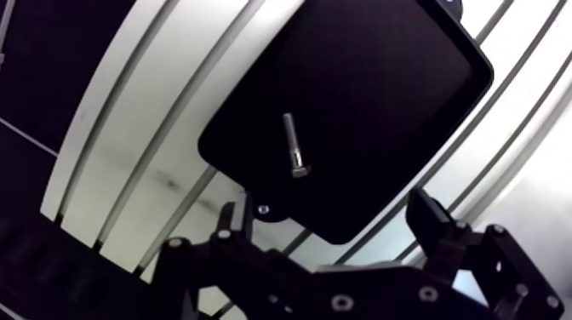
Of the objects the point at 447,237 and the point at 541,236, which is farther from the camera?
the point at 541,236

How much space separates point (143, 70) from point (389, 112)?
0.188 m

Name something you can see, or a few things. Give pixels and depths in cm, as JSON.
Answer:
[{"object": "flat black tray", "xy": [384, 102], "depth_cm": 23.3}]

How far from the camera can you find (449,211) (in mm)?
283

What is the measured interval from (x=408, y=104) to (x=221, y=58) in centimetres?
14.4

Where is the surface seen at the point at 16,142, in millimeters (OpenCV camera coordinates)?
(-1301, -106, 1275)

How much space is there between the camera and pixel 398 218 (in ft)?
0.928

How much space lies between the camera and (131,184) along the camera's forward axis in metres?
0.270

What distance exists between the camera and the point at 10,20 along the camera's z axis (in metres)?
1.028

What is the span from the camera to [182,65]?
0.224 metres

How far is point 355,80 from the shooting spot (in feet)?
0.743

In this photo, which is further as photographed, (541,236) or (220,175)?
(541,236)

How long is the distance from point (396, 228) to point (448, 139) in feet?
0.329

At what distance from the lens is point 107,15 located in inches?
41.96

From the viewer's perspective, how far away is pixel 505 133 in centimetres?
24.8

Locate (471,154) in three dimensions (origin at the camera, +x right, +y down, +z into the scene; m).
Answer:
(0.179, -0.008, 0.257)

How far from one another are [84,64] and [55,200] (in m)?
1.126

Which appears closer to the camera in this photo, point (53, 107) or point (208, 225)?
point (208, 225)
